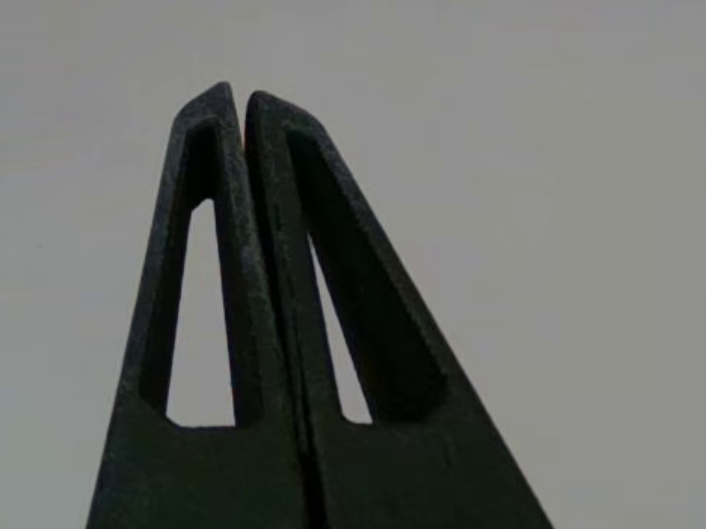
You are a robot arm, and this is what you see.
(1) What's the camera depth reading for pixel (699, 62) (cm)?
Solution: 38.0
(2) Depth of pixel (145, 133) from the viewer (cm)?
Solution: 32.7
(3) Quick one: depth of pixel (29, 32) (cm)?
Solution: 33.7
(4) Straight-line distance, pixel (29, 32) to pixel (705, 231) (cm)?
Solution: 24.4
